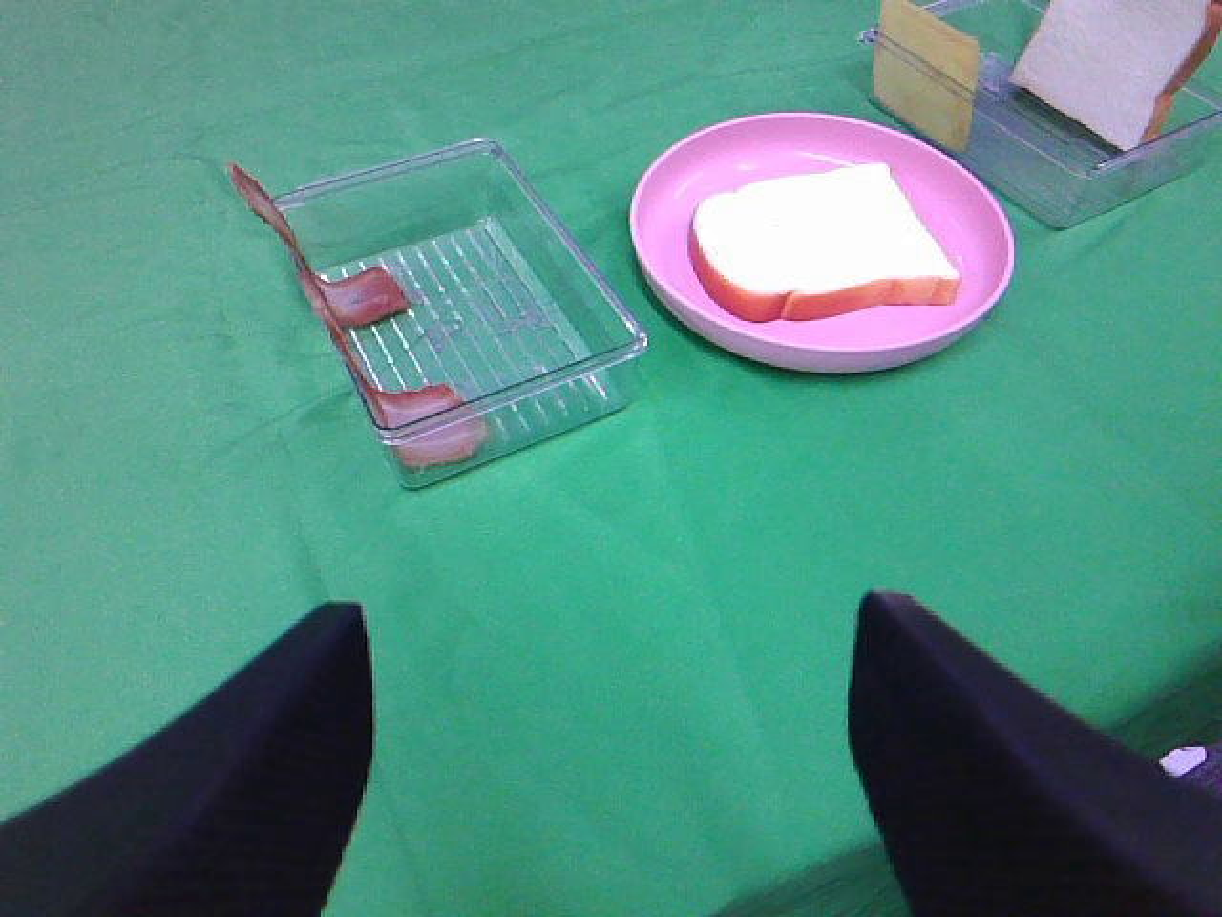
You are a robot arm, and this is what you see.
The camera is 0.359 m above the table.
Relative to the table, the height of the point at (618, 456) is 0.000 m.
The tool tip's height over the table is 0.247 m.
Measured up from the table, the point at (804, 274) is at 0.027 m.
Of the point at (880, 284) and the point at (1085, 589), the point at (880, 284) is higher.
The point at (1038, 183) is 0.017 m above the table.
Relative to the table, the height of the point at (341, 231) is 0.018 m.
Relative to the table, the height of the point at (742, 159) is 0.017 m.
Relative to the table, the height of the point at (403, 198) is 0.028 m.
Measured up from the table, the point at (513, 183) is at 0.043 m.
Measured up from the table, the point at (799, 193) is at 0.028 m.
